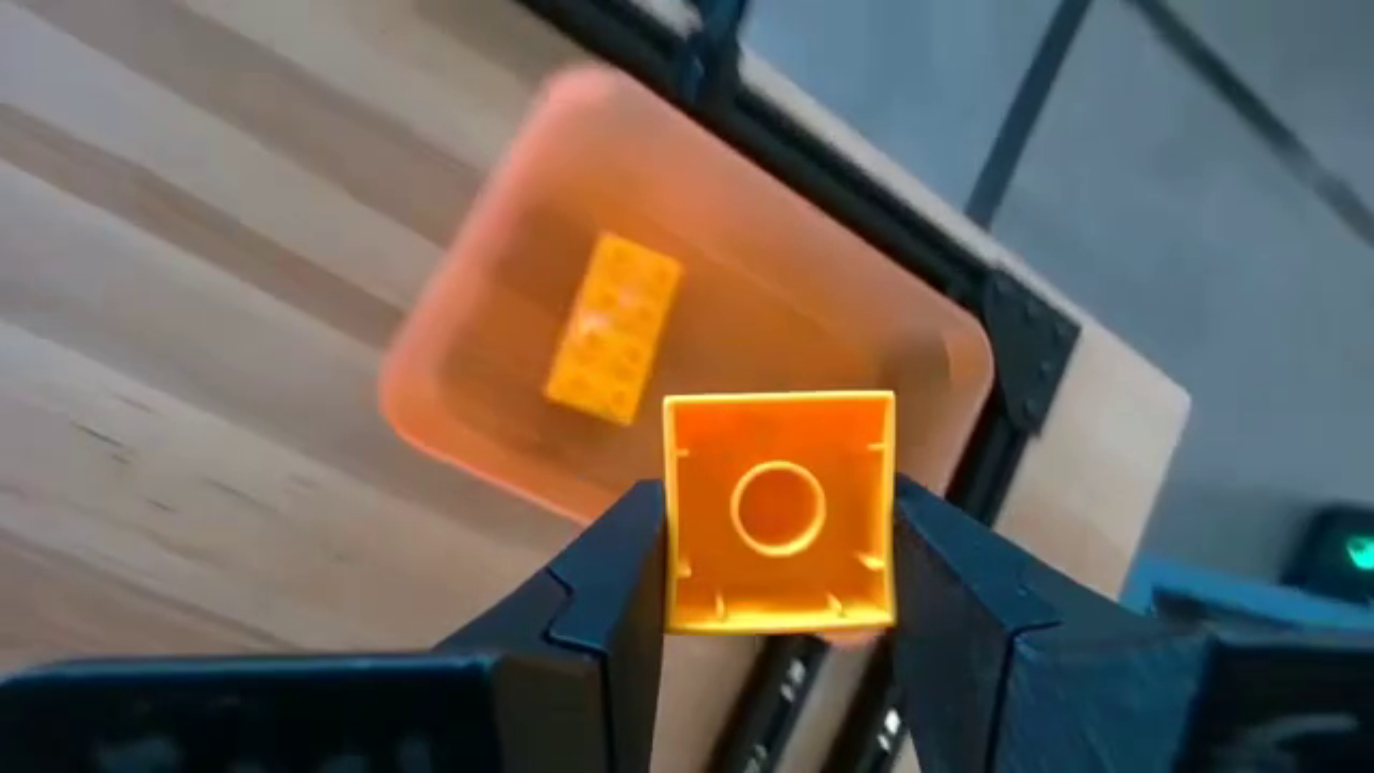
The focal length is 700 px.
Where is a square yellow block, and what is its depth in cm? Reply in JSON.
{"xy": [778, 512], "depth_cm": 9.6}
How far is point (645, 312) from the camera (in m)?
0.259
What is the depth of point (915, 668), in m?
0.081
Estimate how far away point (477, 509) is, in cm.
26.4
